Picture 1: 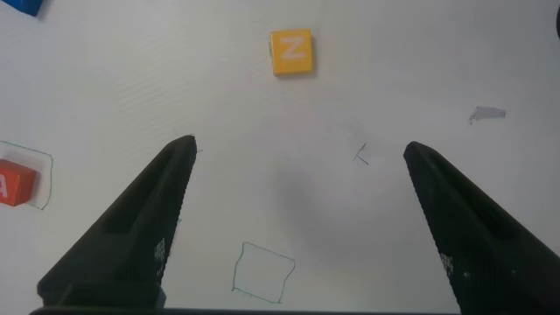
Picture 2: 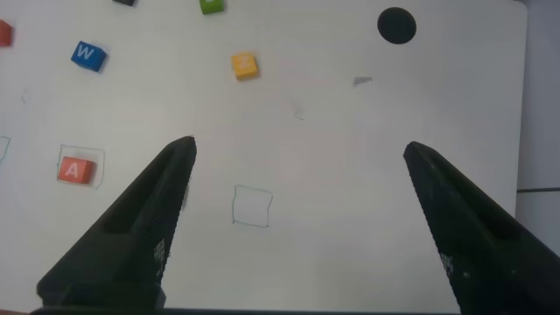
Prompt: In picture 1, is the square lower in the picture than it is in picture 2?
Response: Yes.

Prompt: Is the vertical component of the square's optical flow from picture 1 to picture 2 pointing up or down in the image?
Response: Up.

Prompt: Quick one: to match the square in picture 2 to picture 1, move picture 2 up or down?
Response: Down.

